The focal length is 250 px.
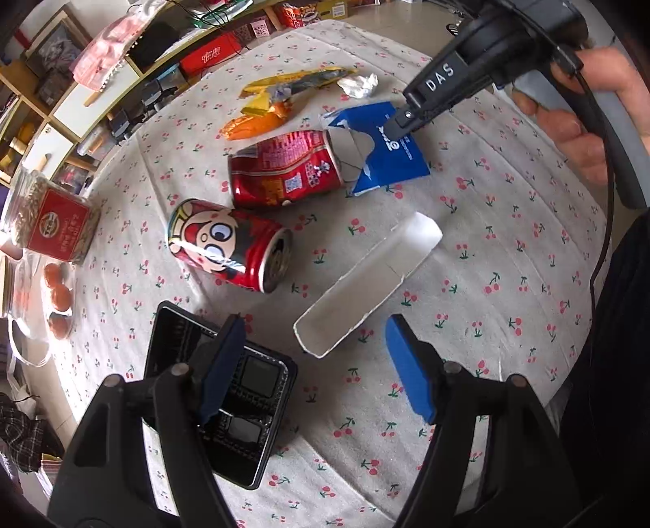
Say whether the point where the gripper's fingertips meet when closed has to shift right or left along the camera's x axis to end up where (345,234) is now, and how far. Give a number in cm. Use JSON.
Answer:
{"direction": "right", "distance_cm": 2.3}

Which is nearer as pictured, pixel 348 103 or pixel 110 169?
pixel 348 103

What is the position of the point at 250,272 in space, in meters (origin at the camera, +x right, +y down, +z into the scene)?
(-0.038, 0.010, 0.146)

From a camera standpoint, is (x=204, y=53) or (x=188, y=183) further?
(x=204, y=53)

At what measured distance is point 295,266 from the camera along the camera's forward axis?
18.6 centimetres

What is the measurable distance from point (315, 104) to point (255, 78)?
0.108 meters

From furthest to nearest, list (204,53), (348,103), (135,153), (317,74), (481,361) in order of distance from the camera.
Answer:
(204,53) > (135,153) > (348,103) > (317,74) > (481,361)

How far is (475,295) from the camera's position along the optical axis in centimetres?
15.7

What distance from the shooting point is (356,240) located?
18.4 centimetres

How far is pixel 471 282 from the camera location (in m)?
0.160

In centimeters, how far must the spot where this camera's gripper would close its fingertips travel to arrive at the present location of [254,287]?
4.5

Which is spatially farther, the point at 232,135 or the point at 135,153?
the point at 135,153

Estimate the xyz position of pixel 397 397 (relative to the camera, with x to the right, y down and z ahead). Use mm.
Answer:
(58, 100, 148)

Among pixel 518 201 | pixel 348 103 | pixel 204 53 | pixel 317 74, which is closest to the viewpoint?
pixel 518 201

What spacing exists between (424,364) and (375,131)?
0.594ft

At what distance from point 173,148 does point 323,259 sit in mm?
226

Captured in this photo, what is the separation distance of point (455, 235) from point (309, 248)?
0.114 m

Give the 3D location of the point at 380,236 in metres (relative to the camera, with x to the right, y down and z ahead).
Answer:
(0.048, -0.014, 0.182)

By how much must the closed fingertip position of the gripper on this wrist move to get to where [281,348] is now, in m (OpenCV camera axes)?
(-0.024, 0.032, 0.040)

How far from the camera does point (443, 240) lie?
0.173m

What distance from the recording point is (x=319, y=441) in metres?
0.144

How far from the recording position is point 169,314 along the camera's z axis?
16.1 cm

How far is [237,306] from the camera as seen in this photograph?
0.597 feet

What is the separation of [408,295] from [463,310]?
0.148 ft

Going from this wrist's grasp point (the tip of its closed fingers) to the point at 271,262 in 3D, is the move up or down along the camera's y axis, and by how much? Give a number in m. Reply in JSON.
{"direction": "up", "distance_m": 0.030}

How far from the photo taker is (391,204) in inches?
7.35

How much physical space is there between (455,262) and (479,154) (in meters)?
0.114
